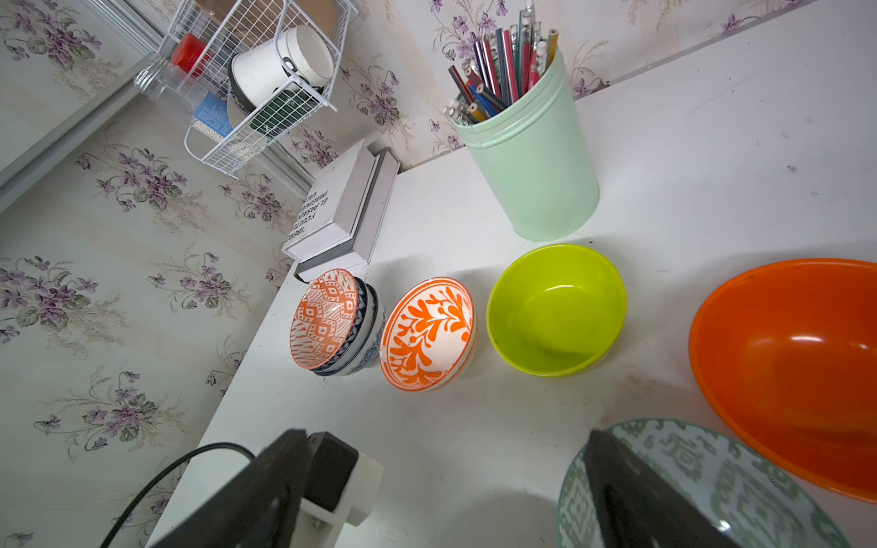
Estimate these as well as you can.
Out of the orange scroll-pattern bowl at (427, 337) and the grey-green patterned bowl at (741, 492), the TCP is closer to the grey-green patterned bowl.
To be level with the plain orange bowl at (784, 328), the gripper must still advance 0.092 metres.
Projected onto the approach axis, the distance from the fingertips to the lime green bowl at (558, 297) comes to 0.190 metres.
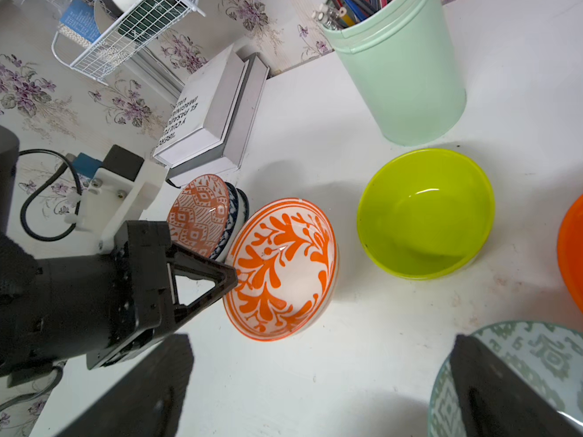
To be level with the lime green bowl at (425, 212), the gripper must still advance 0.180 metres.
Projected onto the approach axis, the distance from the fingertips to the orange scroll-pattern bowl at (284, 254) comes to 0.173 metres.
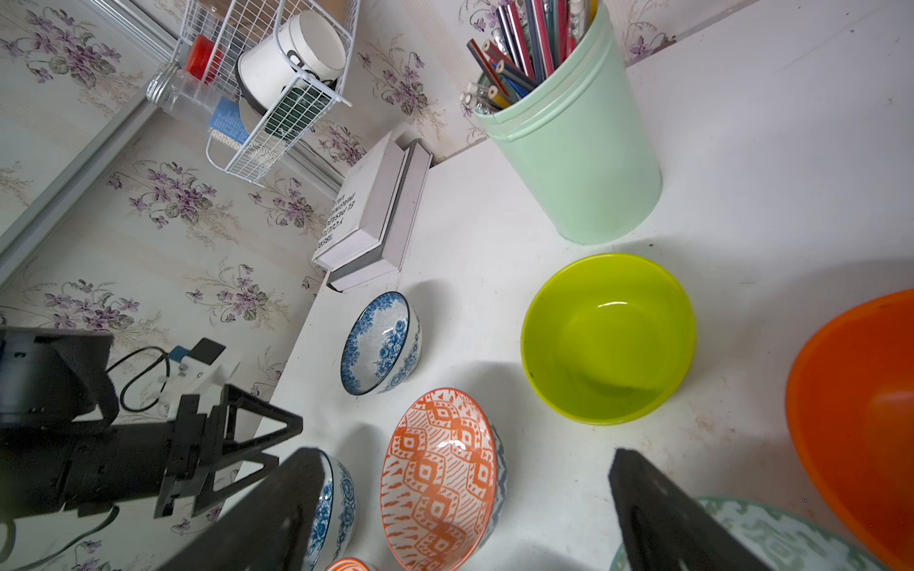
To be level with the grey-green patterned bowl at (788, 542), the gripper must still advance 0.012 metres.
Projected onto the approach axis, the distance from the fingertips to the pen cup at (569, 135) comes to 0.178 metres.
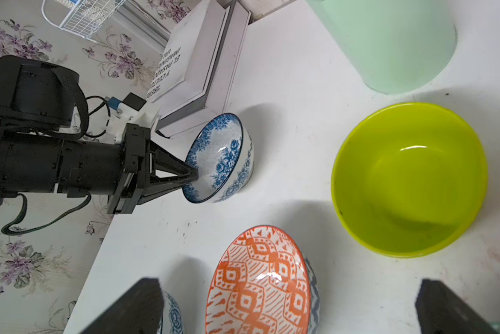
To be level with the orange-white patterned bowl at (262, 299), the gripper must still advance 0.121 metres.
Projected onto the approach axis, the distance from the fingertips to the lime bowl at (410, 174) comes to 0.144 metres.
